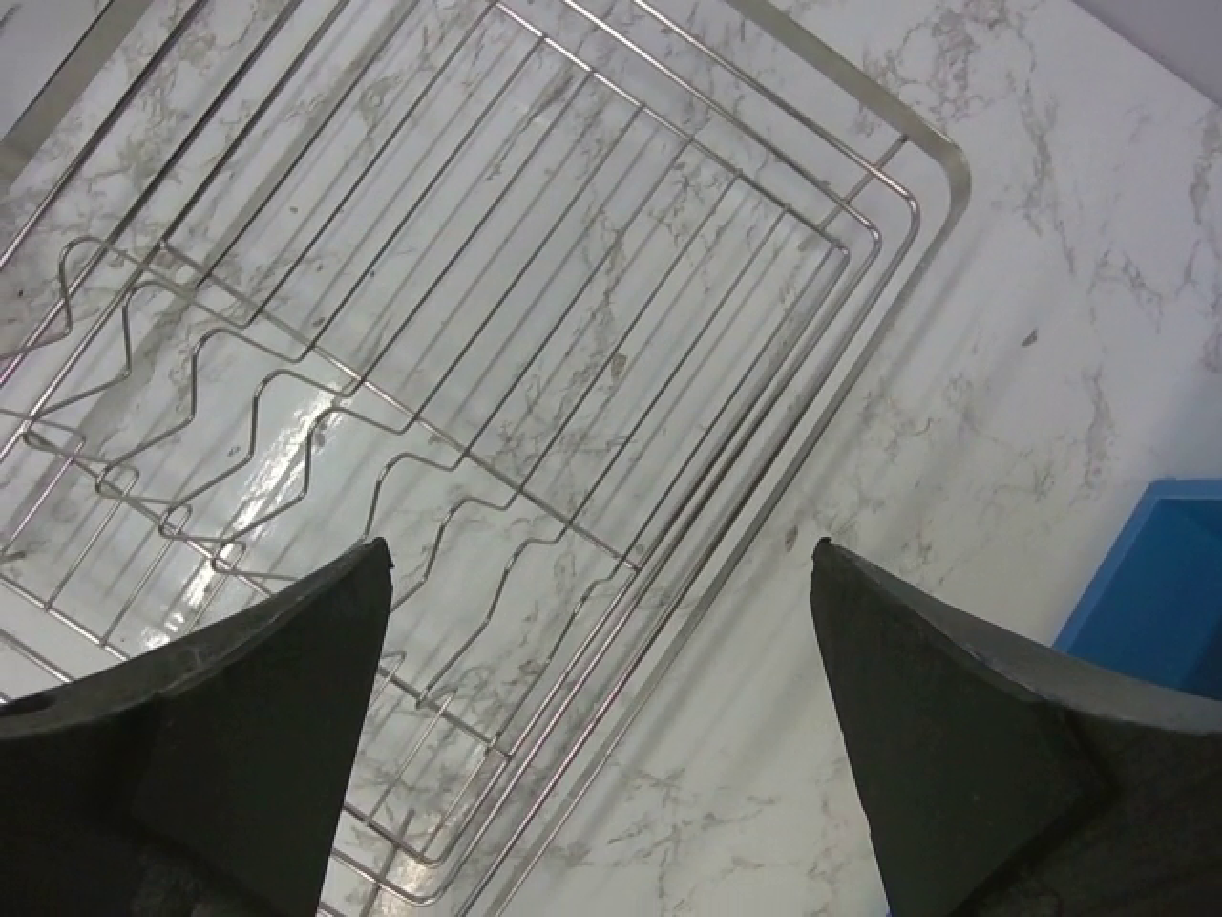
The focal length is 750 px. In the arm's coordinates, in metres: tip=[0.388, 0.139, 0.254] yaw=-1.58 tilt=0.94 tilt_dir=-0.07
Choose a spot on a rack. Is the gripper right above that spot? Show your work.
Rack: pixel (516, 287)
Where the gripper would land: (566, 535)
Error right in the picture ≈ -0.025 m
Error up in the picture ≈ 0.129 m
Picture right, in the arm's axes = (cos(yaw), sin(yaw)) = (cos(-1.58), sin(-1.58)) = (-0.009, -1.000)
Picture up, in the arm's axes = (-sin(yaw), cos(yaw)) = (1.000, -0.009)
Move = error right × picture right + error up × picture up = -0.025 × (-0.009, -1.000) + 0.129 × (1.000, -0.009) = (0.129, 0.024) m
New position = tip + move = (0.388, 0.139) + (0.129, 0.024) = (0.517, 0.163) m
Distance to move = √(0.129² + 0.024²) = 0.131 m
Lined up (within 0.02 m)? 0.131 ≥ 0.02, so no
